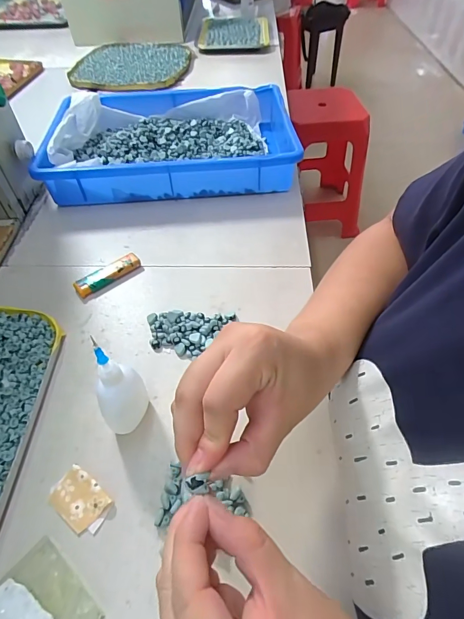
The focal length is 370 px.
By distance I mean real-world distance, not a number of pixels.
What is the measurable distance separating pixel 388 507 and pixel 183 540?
114 millimetres

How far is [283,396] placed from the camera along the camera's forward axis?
0.202m

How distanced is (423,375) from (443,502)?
0.211 ft

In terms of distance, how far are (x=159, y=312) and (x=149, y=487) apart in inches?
6.91

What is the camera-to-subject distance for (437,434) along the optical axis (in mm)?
196

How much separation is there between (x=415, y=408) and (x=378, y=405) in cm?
2.6

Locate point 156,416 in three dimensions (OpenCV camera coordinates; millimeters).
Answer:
(-68, 96, 332)

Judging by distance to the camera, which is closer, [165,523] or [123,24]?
[165,523]

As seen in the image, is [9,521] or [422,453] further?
[9,521]

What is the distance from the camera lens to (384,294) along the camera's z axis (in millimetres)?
291

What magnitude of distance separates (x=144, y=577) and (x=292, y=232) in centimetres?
38.6

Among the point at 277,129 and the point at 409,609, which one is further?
the point at 277,129

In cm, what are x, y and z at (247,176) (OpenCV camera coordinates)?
(2.1, -18.3, 51.1)

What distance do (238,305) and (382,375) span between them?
204mm

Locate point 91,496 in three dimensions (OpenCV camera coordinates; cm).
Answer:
(-10.9, 14.5, 28.7)

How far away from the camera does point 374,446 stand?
22.6 centimetres

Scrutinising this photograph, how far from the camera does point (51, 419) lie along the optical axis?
1.089ft

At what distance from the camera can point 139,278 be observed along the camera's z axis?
1.444ft

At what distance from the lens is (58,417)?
1.091 feet

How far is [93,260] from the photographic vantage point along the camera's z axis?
0.462m

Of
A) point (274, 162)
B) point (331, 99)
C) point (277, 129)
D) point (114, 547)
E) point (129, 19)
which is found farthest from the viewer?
point (331, 99)

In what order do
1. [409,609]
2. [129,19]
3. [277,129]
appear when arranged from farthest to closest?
[129,19] > [277,129] > [409,609]

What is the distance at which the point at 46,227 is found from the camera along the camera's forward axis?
1.686 feet
